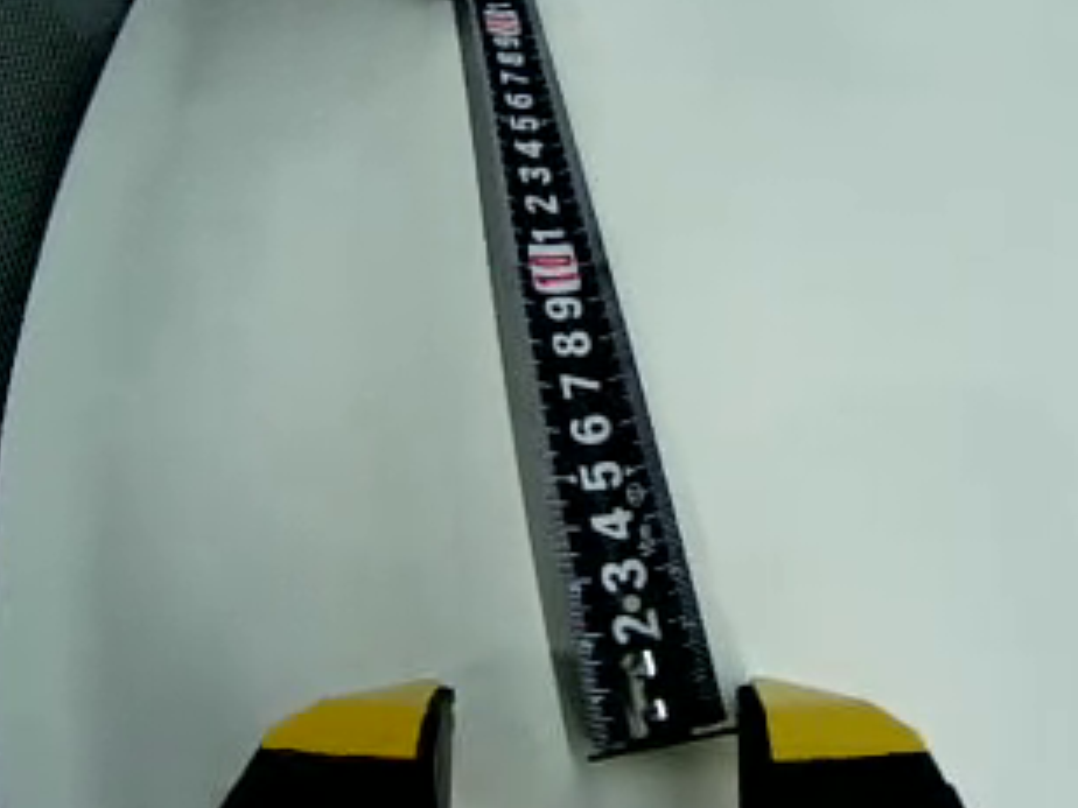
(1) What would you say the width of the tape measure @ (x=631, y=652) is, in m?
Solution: 0.026 metres
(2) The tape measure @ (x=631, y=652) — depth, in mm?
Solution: 124 millimetres
